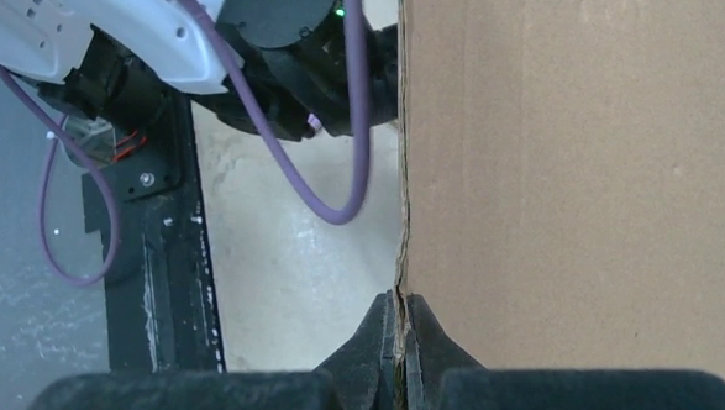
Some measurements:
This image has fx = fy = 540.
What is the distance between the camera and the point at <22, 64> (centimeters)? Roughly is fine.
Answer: Roughly 42 centimeters.
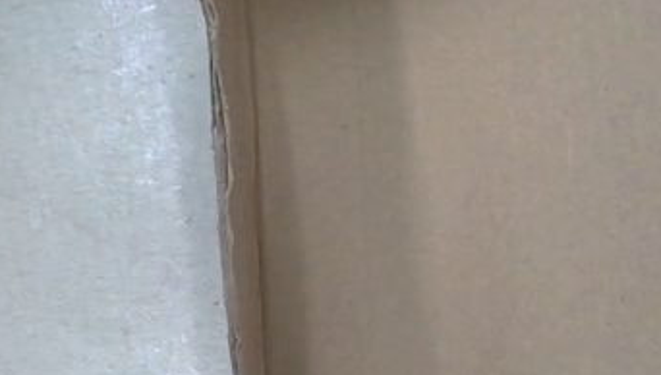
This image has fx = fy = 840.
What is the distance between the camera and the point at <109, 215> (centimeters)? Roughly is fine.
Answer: Roughly 21 centimeters.
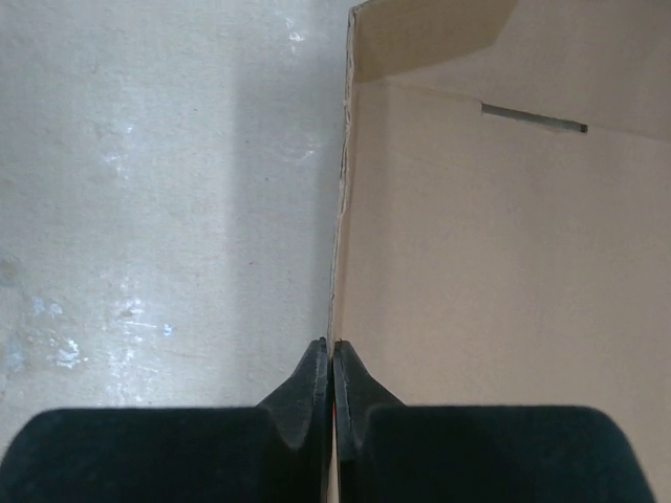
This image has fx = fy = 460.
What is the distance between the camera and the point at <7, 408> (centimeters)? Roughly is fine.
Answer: Roughly 20 centimeters.
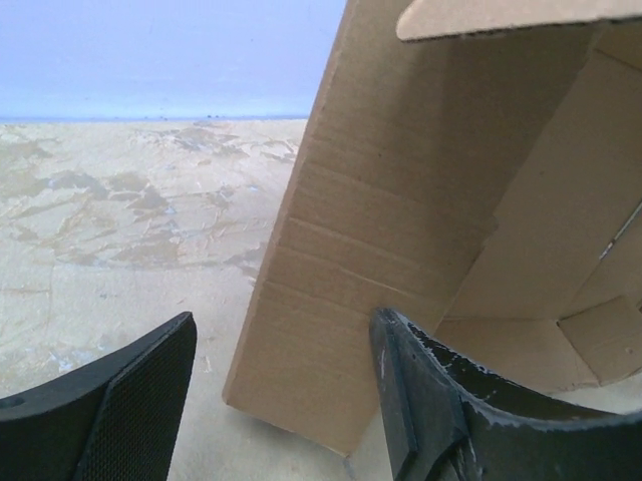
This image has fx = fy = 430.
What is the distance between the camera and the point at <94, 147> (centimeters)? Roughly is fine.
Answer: Roughly 34 centimeters.
